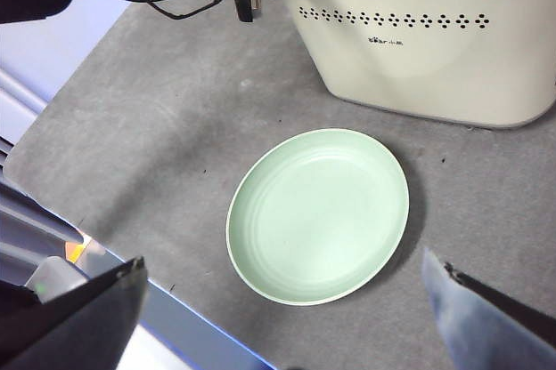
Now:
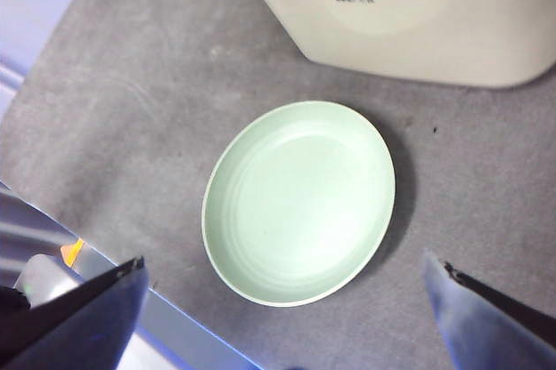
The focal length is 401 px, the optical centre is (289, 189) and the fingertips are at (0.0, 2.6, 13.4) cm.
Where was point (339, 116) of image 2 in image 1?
[360, 143]
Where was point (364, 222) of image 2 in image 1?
[378, 236]
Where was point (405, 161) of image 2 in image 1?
[417, 185]
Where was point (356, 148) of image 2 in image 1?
[373, 171]
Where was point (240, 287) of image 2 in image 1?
[260, 288]
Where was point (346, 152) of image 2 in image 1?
[363, 175]
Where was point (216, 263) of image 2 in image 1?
[239, 267]
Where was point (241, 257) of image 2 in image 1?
[262, 263]
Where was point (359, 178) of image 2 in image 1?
[375, 197]
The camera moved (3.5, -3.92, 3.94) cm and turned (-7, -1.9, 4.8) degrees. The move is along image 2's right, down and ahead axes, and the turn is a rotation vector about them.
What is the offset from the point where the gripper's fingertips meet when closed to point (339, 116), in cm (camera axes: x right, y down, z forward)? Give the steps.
In image 1: (360, 143)
Lens distortion: small
Corrected for the turn = (360, 143) rotated by (7, 1.9, -4.8) degrees = (369, 85)
Shift in y = 85 - 116 = -31 px
Pixels from centre = 85 - 189 = -104 px
Depth = (focal length * move down - pixels from centre * move ahead) / shift = (401 * (-3.92) - (-104) * 3.94) / (-31) = (-1571.92 - (-409.76)) / (-31) = -1162.16 / (-31) = 37.5 cm
Right of the camera = (x - centre x) * depth / focal length = (339 - 289) * 37.5 / 401 = 4.7 cm
Down from the camera = (y - centre y) * depth / focal length = (116 - 189) * 37.5 / 401 = -6.8 cm
Offset = (right, down, depth) - fingertips = (4.7, -6.8, 37.5) - (0.0, 2.6, 13.4) = (4.7, -9.4, 24.1) cm
Would closing now pinch that exact spot? no
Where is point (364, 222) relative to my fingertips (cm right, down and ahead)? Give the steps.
In image 1: (378, 236)
Lens distortion: small
Corrected for the turn = (378, 236) rotated by (7, 1.9, -4.8) degrees = (393, 179)
Shift in y = 179 - 222 = -43 px
Pixels from centre = 179 - 189 = -10 px
Depth = (focal length * move down - pixels from centre * move ahead) / shift = (401 * (-3.92) - (-10) * 3.94) / (-43) = (-1571.92 - (-39.4)) / (-43) = -1532.52 / (-43) = 35.6 cm
Right of the camera = (x - centre x) * depth / focal length = (364 - 289) * 35.6 / 401 = 6.7 cm
Down from the camera = (y - centre y) * depth / focal length = (222 - 189) * 35.6 / 401 = 2.9 cm
Offset = (right, down, depth) - fingertips = (6.7, 2.9, 35.6) - (0.0, 2.6, 13.4) = (6.7, 0.3, 22.2) cm
Would closing now pinch that exact spot? no
